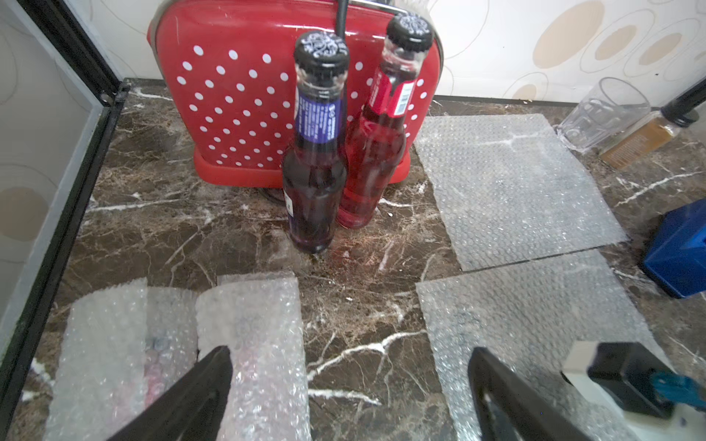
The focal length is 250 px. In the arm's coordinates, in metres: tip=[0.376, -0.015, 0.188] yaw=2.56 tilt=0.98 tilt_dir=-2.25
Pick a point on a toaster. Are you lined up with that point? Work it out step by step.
Toaster: at (228, 114)
Where the gripper would land, going straight down: (324, 363)
Error right in the image ≈ -0.101 m
Error up in the image ≈ 0.185 m
Image right, in the arm's axes = (cos(yaw), sin(yaw)) = (cos(2.56), sin(2.56)) = (-0.836, 0.549)
Image up, in the arm's axes = (-sin(yaw), cos(yaw)) = (-0.549, -0.836)
Move = error right × image right + error up × image up = -0.101 × (-0.836, 0.549) + 0.185 × (-0.549, -0.836) = (-0.017, -0.210) m
Goal = tip + move = (0.376, -0.015) + (-0.017, -0.210) = (0.359, -0.225) m
Length of the move = √((-0.017)² + (-0.210)²) = 0.211 m
Lined up (within 0.02 m)? 0.211 ≥ 0.02, so no
